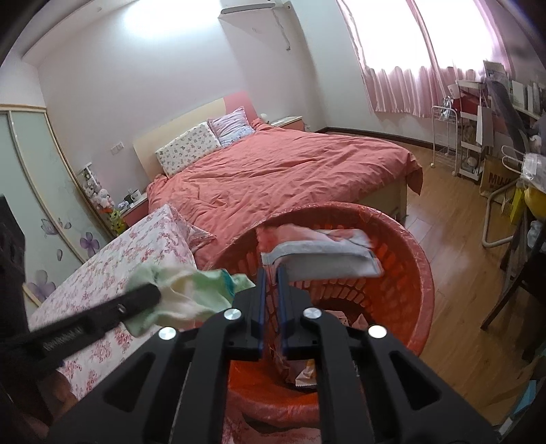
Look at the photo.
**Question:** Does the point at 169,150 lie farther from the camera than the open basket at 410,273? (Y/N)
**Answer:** Y

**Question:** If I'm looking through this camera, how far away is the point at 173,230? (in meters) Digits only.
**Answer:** 0.438

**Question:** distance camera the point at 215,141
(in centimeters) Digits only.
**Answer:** 213.2

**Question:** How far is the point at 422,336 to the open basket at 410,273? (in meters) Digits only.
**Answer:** 0.082

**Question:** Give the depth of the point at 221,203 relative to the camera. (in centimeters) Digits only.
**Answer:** 104.5

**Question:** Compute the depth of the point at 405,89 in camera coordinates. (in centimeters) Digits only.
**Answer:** 150.5

